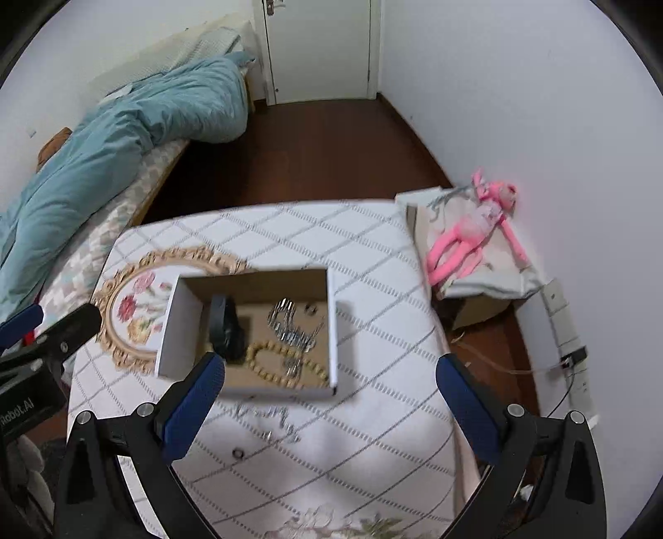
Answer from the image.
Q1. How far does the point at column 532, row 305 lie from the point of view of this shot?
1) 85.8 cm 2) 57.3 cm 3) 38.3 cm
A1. 2) 57.3 cm

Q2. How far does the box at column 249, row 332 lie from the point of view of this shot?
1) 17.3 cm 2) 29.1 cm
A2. 2) 29.1 cm

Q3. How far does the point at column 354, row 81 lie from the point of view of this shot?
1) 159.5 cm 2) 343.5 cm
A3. 1) 159.5 cm

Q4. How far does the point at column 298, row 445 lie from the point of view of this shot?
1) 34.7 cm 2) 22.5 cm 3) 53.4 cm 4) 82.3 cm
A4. 2) 22.5 cm

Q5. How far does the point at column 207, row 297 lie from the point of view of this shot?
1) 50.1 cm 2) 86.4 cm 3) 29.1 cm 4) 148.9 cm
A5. 3) 29.1 cm

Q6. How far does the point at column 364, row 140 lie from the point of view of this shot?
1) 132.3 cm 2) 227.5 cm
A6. 1) 132.3 cm

